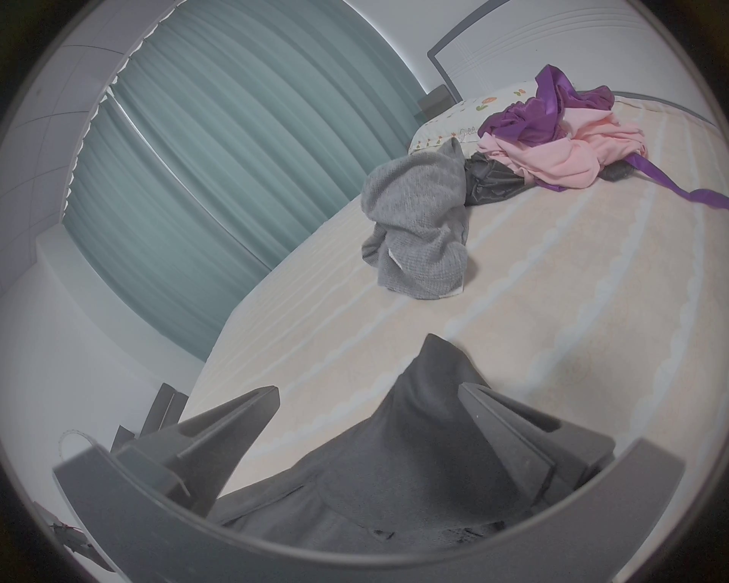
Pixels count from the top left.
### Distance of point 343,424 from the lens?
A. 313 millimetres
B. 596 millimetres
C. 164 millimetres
C. 164 millimetres

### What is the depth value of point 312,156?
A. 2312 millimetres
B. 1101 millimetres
B. 1101 millimetres

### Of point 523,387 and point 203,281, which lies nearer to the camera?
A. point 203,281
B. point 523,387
B. point 523,387

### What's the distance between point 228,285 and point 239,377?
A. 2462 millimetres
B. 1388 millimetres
B. 1388 millimetres

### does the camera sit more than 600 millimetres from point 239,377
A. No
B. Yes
A. No

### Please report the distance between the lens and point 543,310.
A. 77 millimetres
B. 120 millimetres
B. 120 millimetres

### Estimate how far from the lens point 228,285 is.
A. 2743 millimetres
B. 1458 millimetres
B. 1458 millimetres

